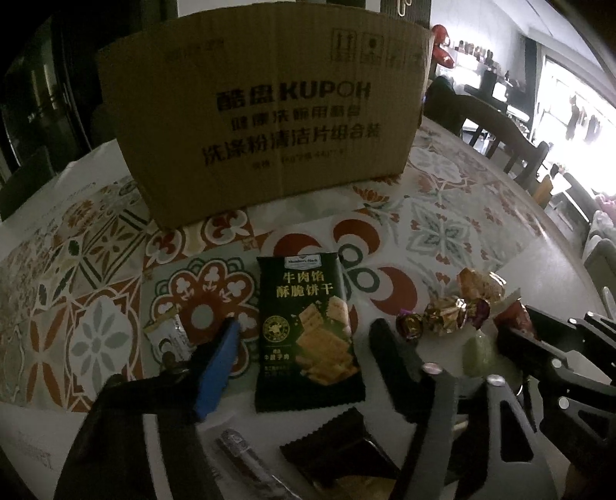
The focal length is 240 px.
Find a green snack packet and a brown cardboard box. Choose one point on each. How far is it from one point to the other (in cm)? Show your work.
Green snack packet: pixel (308, 362), depth ≈ 10.3 cm
Brown cardboard box: pixel (236, 106), depth ≈ 11.2 cm
Gap across the image ≈ 14.3 cm
Depth gap = 11.2 - 10.3 = 0.9 cm
Total distance = √(gap across the image² + depth gap²) = √(14.3² + 0.9²) = 14.3 cm
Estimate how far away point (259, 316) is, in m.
0.118
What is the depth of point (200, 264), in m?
0.149
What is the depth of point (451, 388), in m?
0.056
